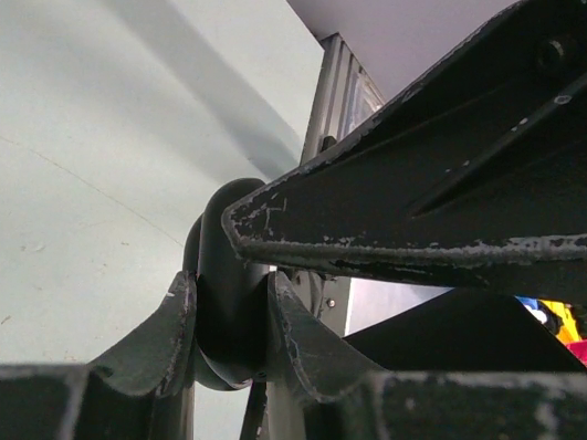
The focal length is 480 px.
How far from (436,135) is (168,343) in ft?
0.221

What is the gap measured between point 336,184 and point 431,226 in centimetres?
2.1

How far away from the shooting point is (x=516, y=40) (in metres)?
0.101

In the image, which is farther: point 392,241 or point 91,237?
point 91,237

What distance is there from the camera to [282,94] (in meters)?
0.622

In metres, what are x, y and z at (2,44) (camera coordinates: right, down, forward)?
(-0.215, -0.130, 0.329)

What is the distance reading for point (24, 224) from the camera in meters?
0.316

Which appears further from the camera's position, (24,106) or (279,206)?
(24,106)

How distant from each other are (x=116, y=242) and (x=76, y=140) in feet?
0.286

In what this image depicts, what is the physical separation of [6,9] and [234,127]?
9.86 inches

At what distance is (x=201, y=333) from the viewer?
0.438ft

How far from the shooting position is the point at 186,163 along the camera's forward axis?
457 mm

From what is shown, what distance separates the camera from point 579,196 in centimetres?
8.2

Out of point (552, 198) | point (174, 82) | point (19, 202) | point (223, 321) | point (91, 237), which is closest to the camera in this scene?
point (552, 198)

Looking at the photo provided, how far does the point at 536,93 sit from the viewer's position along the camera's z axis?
3.96 inches

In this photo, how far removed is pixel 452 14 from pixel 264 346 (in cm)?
73.5

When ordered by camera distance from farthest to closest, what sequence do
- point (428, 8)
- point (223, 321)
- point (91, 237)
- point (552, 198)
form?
point (428, 8)
point (91, 237)
point (223, 321)
point (552, 198)

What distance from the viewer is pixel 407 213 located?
0.286ft

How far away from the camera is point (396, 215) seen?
8.8cm

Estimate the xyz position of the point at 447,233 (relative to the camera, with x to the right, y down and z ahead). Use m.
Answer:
(0.025, 0.002, 0.082)

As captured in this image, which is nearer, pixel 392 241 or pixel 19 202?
pixel 392 241

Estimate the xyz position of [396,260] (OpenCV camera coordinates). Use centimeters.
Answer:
(1.7, 0.7, 8.2)

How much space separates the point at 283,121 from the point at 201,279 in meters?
0.495
